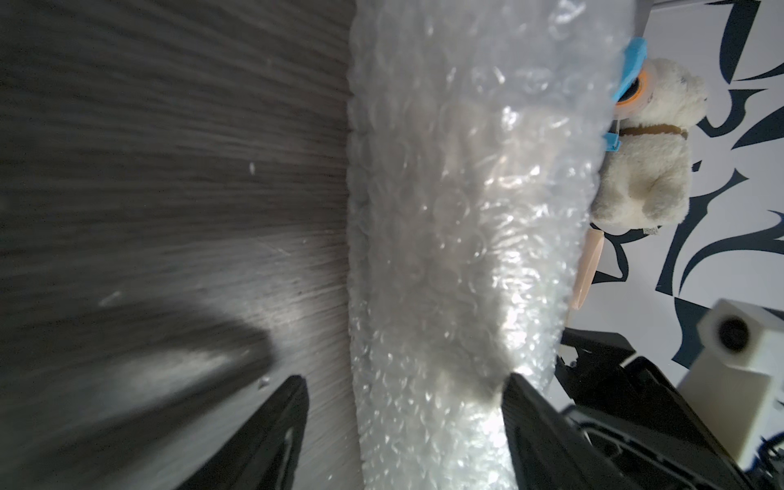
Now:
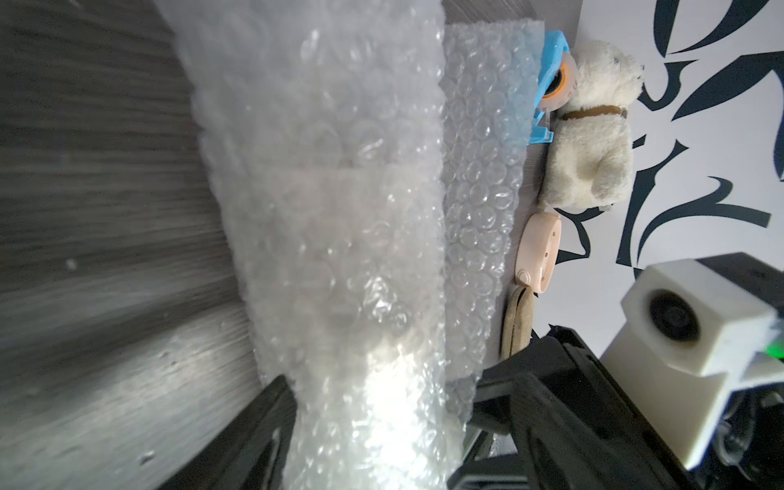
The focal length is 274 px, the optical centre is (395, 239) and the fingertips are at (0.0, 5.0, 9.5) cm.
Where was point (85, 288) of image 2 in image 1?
[256, 195]
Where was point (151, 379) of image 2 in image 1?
[282, 303]
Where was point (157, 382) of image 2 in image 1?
[285, 308]
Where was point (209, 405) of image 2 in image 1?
[315, 345]
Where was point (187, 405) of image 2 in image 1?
[301, 339]
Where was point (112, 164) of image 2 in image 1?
[299, 79]
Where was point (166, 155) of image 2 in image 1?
[334, 82]
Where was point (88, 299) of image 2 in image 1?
[255, 206]
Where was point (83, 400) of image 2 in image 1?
[233, 308]
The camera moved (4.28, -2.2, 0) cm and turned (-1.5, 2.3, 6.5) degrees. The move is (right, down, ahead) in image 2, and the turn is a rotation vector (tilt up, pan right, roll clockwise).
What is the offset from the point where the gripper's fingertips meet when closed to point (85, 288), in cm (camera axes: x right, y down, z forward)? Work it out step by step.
In image 1: (256, 195)
Lens distortion: small
With the camera's turn undone = (256, 195) rotated by (1.5, -2.3, -6.5) degrees = (237, 204)
Disparity in x = 237 - 85 = 152 px
Pixels from centre = 237 - 395 = -158 px
Depth = (focal length * move right - pixels from centre * move ahead) / disparity = (274 * 4.28 - (-158) * 0) / 152 = (1172.72 - 0) / 152 = 1172.72 / 152 = 7.7 cm
Right of the camera = (x - centre x) * depth / focal length = (85 - 395) * 7.7 / 274 = -8.7 cm
Down from the camera = (y - centre y) * depth / focal length = (288 - 239) * 7.7 / 274 = 1.4 cm
Offset = (right, down, depth) - fingertips = (-8.7, 1.4, 7.7) - (0.0, 5.0, 9.5) = (-8.7, -3.6, -1.8) cm
Would the fingertips close on that exact spot? no
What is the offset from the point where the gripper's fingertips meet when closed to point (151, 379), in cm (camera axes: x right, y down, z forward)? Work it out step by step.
In image 1: (282, 303)
Lens distortion: small
With the camera's turn undone = (282, 303) rotated by (1.5, -2.3, -6.5) degrees = (277, 310)
Disparity in x = 277 - 151 = 126 px
Pixels from centre = 277 - 395 = -118 px
Depth = (focal length * move right - pixels from centre * move ahead) / disparity = (274 * 4.28 - (-118) * 0) / 126 = (1172.72 - 0) / 126 = 1172.72 / 126 = 9.3 cm
Right of the camera: about -8.3 cm
Down from the camera: about 4.5 cm
Offset = (right, down, depth) - fingertips = (-8.3, 4.5, 9.3) - (0.0, 5.0, 9.5) = (-8.3, -0.5, -0.2) cm
Would the fingertips close on that exact spot? no
